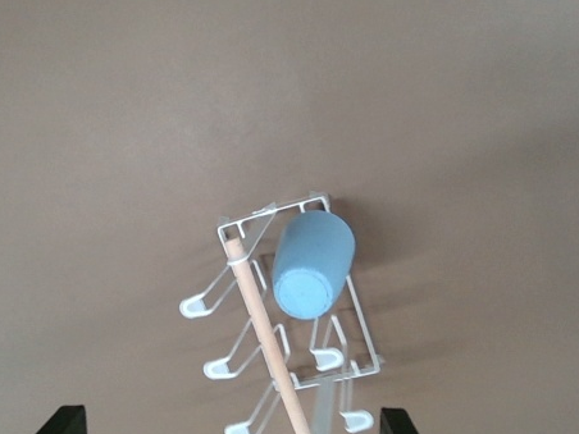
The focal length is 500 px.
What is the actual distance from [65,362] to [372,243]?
0.461 m

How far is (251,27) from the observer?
0.542 metres

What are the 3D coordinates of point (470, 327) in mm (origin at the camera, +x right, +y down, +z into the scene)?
(211, 129, 583)

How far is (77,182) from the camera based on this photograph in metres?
0.612

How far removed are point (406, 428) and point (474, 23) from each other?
0.477 m

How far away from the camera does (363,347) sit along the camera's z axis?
0.607 m

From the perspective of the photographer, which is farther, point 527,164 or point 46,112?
point 46,112

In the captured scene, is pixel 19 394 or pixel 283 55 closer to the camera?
pixel 283 55

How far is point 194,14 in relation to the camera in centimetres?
54.7

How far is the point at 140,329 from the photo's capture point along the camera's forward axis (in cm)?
64.9

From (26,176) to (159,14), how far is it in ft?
0.872

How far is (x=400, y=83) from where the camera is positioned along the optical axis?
53.4cm

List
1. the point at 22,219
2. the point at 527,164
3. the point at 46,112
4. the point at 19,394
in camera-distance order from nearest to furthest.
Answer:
the point at 527,164 < the point at 46,112 < the point at 22,219 < the point at 19,394

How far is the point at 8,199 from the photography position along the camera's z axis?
0.631m

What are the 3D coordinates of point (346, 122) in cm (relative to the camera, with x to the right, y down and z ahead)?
(6.1, -10.2, 55.1)

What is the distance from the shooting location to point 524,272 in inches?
22.05

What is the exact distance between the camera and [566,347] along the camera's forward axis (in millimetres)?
573

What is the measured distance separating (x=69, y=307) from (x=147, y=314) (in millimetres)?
114

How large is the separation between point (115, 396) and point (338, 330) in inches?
13.28

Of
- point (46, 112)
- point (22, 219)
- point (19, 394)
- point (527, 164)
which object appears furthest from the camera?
point (19, 394)

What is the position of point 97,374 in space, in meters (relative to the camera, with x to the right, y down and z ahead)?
(-0.271, 0.223, 0.675)

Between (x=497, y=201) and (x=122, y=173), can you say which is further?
(x=122, y=173)

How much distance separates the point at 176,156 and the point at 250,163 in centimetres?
9.0
